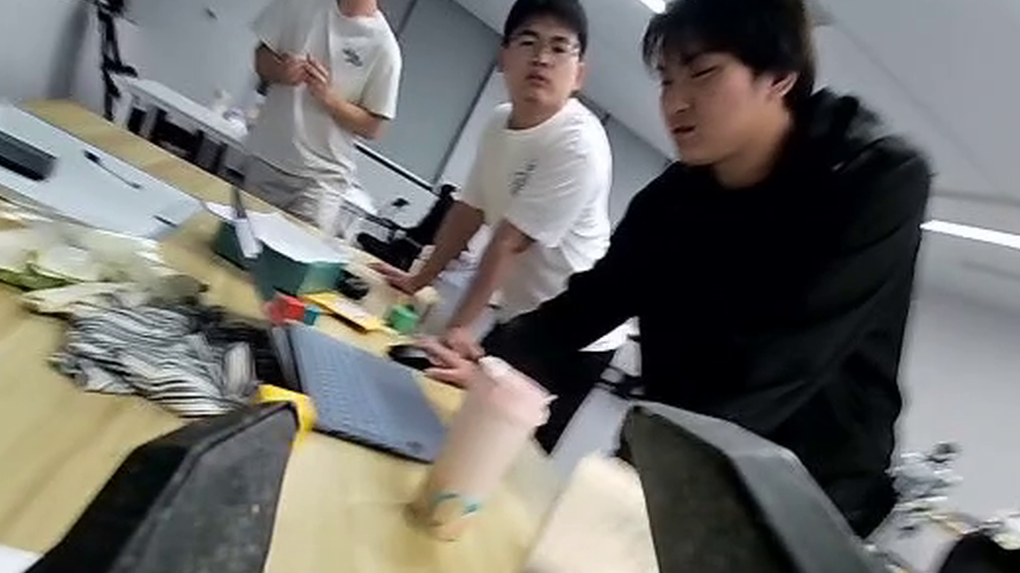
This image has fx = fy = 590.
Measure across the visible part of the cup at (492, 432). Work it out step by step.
Real span ≈ 19.6 cm
Edges: (440, 537), (521, 374)
Span in the image = √((521 - 440)² + (537 - 374)²) = 182 px
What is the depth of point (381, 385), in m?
0.936
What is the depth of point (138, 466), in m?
0.068
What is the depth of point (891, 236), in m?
0.767
